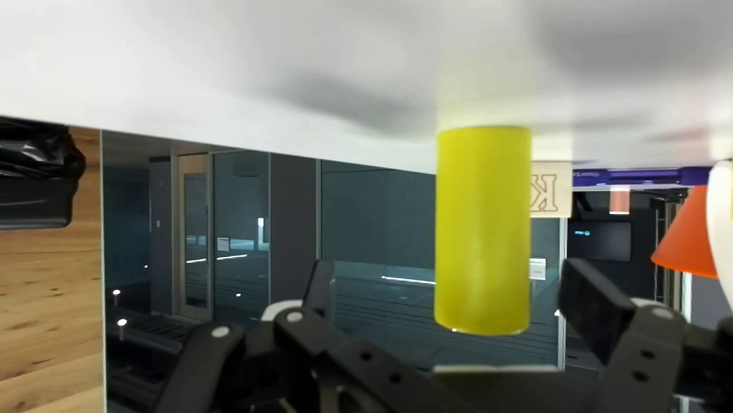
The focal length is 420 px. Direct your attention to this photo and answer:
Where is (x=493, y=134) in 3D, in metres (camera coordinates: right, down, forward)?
(0.038, -0.023, 0.128)

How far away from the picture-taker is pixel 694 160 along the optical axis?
22.0cm

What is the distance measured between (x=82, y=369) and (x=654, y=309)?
1636 millimetres

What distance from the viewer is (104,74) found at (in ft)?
0.25

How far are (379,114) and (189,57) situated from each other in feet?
0.18

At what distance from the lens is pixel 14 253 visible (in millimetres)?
1133

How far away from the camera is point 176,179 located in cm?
456.9

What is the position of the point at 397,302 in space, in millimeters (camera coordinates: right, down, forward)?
(254, 856, 3896)

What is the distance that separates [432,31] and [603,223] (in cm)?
450.4

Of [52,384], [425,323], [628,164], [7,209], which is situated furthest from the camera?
[425,323]

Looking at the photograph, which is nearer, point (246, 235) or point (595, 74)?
point (595, 74)

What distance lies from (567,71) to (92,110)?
11.4cm

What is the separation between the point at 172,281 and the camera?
473.8 cm

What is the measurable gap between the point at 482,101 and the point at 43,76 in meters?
0.09

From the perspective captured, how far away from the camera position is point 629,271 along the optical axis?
3.95 meters

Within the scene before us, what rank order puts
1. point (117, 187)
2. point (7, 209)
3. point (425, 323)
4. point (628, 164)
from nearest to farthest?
point (628, 164)
point (7, 209)
point (425, 323)
point (117, 187)

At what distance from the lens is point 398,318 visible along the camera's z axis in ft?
12.84

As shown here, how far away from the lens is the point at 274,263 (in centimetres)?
431.0

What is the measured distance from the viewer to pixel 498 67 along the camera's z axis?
2.66 inches

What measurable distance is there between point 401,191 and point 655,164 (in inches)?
137.85

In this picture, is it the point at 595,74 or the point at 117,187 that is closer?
the point at 595,74

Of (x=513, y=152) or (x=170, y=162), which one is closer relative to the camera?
(x=513, y=152)

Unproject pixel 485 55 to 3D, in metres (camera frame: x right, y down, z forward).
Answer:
(0.017, -0.023, 0.061)
